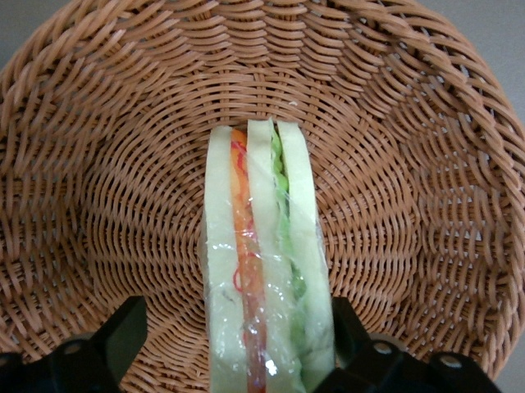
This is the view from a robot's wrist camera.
how far forward along the gripper's pointing direction is the reddish-brown wicker basket @ column 107, row 188 relative to the finger tips
Round it. Say it as you would aloud.
=> Four centimetres.
tool tip to the wrapped sandwich @ column 267, row 277, distance please
Round it. Say it as you would aloud.
=> Five centimetres.
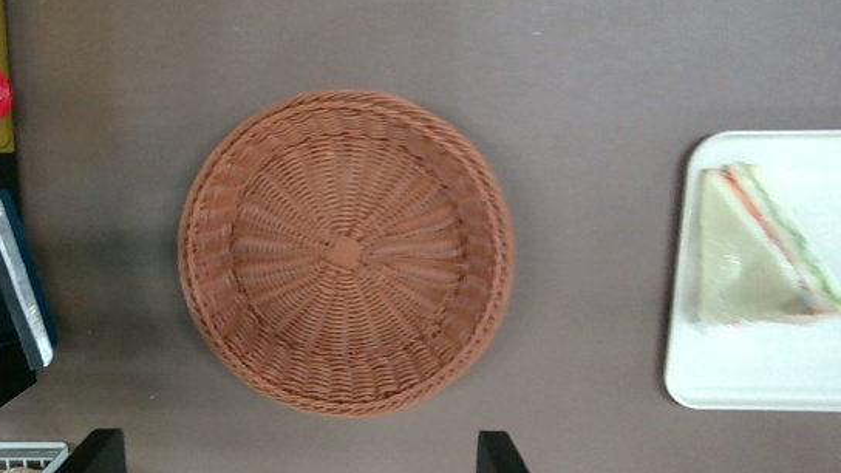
how far forward along the gripper's pointing direction is the reddish-brown wicker basket @ column 348, row 271 relative to the finger tips
Round it. Say it as you would aloud.
=> Forty centimetres.
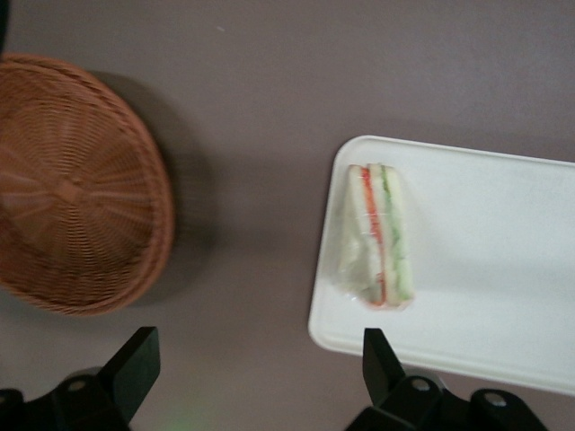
how far forward along the gripper's pointing direction is the wrapped sandwich @ column 376, row 238 relative to the finger tips
Round it. Say it as you would aloud.
=> Seventeen centimetres.
